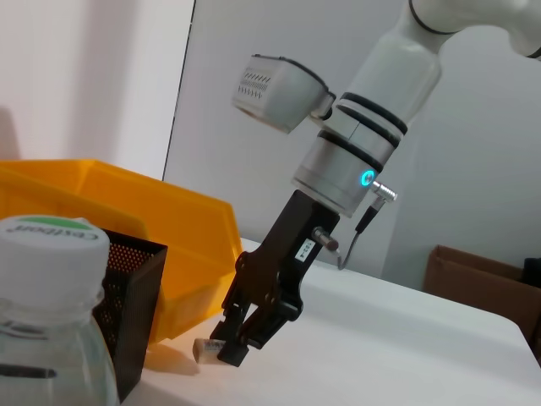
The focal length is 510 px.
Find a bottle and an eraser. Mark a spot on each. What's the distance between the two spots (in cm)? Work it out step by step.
Bottle: pixel (55, 359), depth ≈ 14.7 cm
Eraser: pixel (205, 348), depth ≈ 40.8 cm
Difference in the image plane ≈ 7.1 cm
Depth difference = 40.8 − 14.7 = 26.1 cm
Straight-line distance = √(difference in the image plane² + depth difference²) = √(7.1² + 26.1²) = 27.0 cm
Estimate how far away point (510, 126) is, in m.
2.530
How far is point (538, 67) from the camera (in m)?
2.463
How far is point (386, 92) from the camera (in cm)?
37.7
